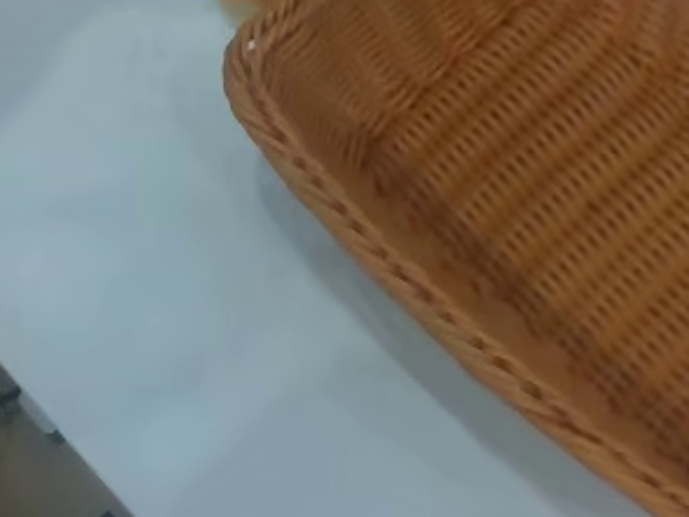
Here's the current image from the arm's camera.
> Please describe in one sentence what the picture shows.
The picture shows part of a brown woven basket resting on a plain, pale surface.
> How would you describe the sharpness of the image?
Soft and somewhat blurry.
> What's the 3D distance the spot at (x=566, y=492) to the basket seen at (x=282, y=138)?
Approx. 176 mm.
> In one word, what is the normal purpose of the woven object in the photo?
Holding
